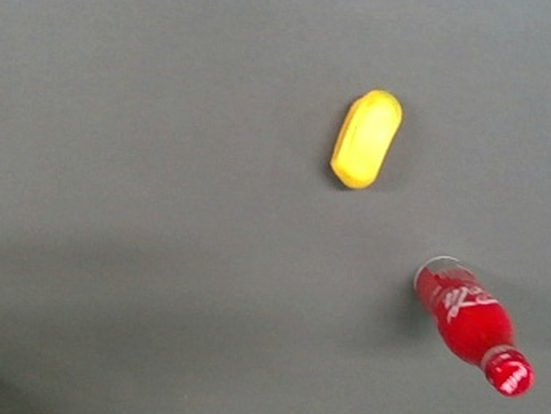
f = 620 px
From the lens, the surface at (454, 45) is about 527mm away.
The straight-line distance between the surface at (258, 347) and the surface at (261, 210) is 135mm.
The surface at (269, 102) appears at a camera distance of 534mm.
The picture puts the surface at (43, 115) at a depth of 533mm.
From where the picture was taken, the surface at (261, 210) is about 555mm away.
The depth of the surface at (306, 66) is 529mm.
